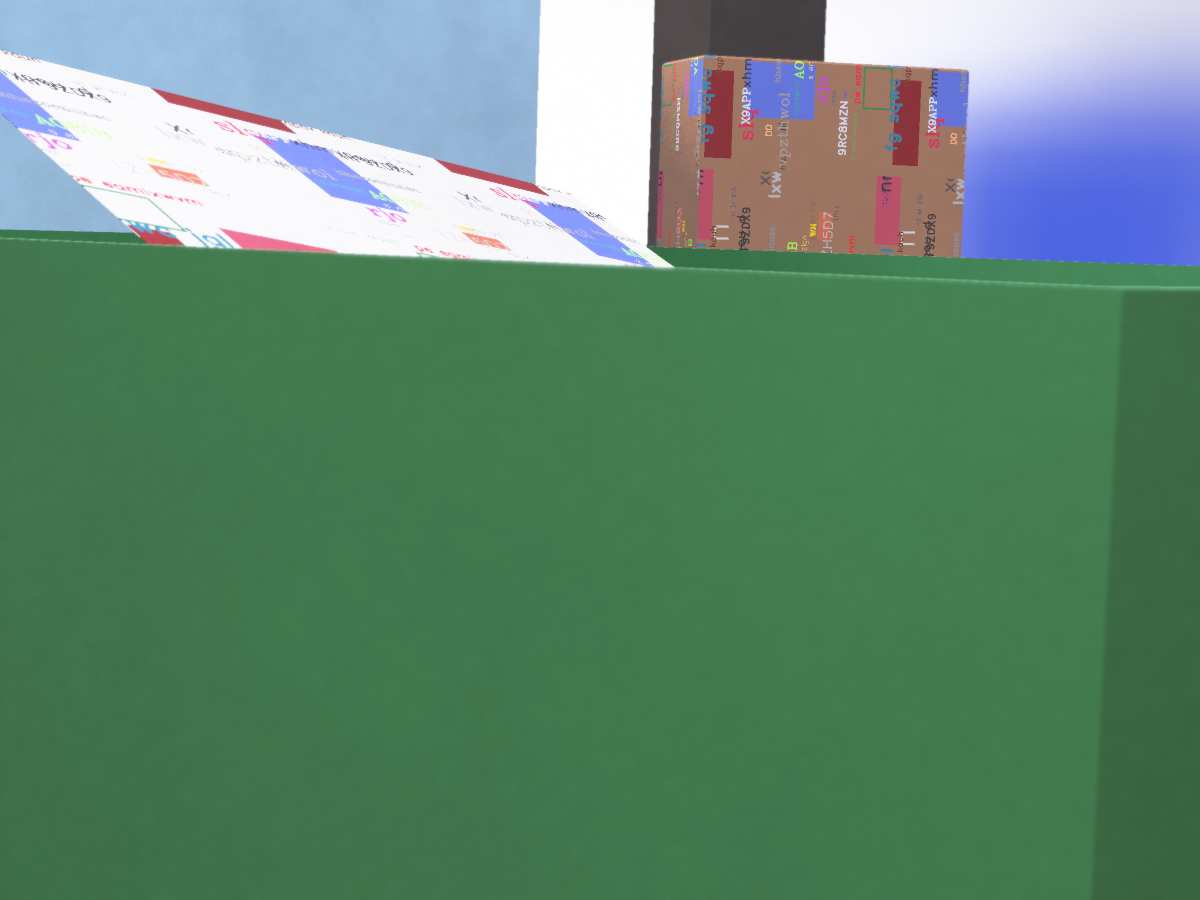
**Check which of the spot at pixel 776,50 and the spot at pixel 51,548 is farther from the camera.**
The spot at pixel 776,50

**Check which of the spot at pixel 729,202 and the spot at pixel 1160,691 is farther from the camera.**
The spot at pixel 729,202

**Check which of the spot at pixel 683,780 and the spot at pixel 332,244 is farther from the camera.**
The spot at pixel 332,244

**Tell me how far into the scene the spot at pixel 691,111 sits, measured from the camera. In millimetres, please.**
752 millimetres

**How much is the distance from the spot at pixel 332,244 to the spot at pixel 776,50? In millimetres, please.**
2095 millimetres

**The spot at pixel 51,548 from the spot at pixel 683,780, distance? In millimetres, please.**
132 millimetres

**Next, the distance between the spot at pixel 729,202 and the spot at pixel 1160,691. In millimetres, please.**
546 millimetres

